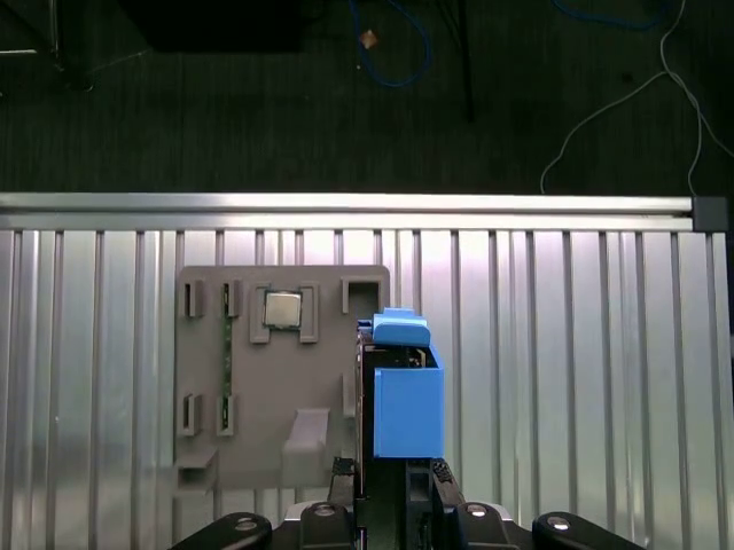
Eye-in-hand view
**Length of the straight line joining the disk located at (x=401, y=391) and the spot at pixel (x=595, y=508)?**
Between the disk located at (x=401, y=391) and the spot at pixel (x=595, y=508), the distance is 17.6 inches.

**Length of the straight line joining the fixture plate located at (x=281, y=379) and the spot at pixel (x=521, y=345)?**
Between the fixture plate located at (x=281, y=379) and the spot at pixel (x=521, y=345), the distance is 9.6 inches.

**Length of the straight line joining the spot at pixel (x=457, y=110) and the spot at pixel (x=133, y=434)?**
Between the spot at pixel (x=457, y=110) and the spot at pixel (x=133, y=434), the distance is 46.2 inches.

